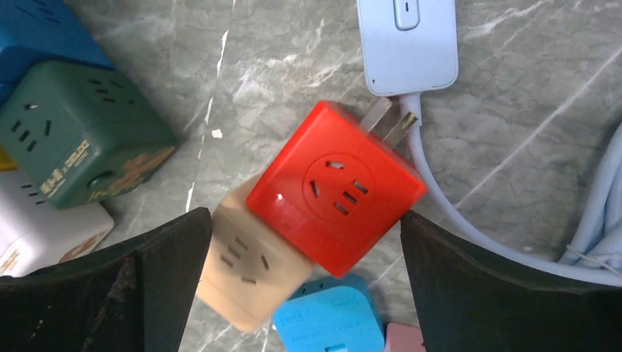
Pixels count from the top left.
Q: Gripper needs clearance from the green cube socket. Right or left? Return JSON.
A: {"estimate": "right"}
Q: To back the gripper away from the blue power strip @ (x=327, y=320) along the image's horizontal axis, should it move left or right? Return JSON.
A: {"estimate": "left"}
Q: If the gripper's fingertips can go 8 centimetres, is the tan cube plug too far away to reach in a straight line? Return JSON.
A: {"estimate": false}
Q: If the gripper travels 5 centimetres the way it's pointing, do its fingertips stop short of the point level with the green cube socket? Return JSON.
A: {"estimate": false}
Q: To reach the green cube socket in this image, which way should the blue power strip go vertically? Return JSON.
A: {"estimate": "up"}
